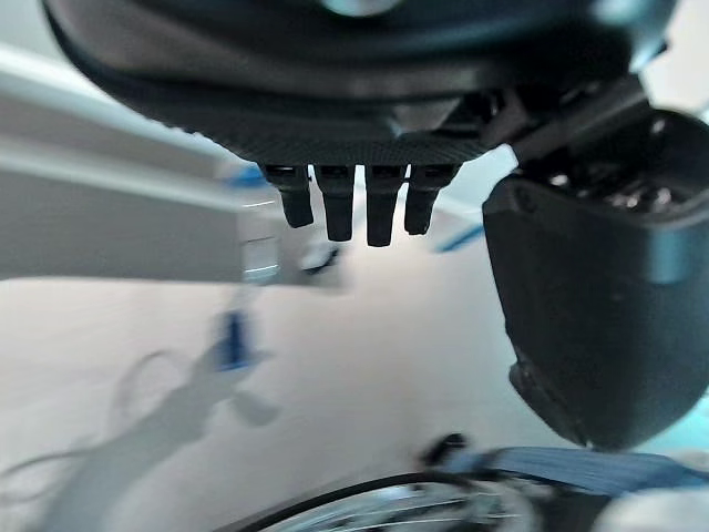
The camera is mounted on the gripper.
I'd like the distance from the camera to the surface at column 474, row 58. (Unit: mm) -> 45 mm
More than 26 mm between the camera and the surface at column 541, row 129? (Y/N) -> Y
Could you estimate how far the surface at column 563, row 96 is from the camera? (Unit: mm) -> 48 mm
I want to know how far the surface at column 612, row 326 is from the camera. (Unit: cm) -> 5.4 cm
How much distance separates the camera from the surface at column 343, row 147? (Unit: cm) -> 7.1 cm
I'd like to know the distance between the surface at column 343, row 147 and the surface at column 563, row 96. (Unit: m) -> 0.040 m
